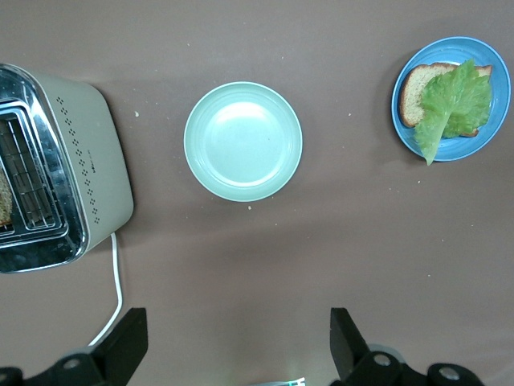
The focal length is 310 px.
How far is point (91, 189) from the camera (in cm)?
41.3
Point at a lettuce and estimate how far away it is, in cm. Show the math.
Location: (455, 98)
Edge pixels: (414, 133), (489, 78)
Span in the image = √((489 - 414)² + (133 - 78)²) = 93 px
Real span ≈ 14.5 cm
Distance from the camera = focal length × real span / span in the image = 310 × 14.5 / 93 = 48.3 cm
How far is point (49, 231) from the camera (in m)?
0.385
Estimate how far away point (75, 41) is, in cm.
50.1
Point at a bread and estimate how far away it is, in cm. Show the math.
Location: (6, 195)
Edge pixels: (6, 178), (6, 223)
Span in the image = 223 - 178 = 45 px
Real span ≈ 5.7 cm
Distance from the camera = focal length × real span / span in the image = 310 × 5.7 / 45 = 39.3 cm
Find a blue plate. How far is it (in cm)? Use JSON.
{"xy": [455, 50], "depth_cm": 50.9}
